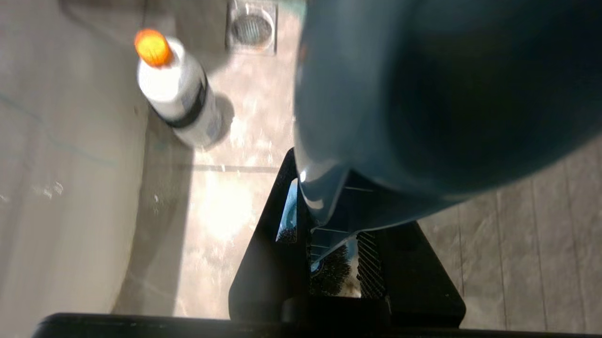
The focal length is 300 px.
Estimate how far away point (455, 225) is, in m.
0.579
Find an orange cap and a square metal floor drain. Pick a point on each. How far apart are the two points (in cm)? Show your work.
Orange cap: pixel (151, 45), depth ~ 29.9 cm
Square metal floor drain: pixel (251, 26), depth ~ 60.6 cm
Difference in the image plane ~ 17.1 cm
Depth difference = 60.6 - 29.9 = 30.7 cm
Total distance = sqrt(difference in the image plane**2 + depth difference**2) = sqrt(17.1**2 + 30.7**2) = 35.1 cm
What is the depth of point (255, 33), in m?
0.605
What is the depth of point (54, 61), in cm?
29.8
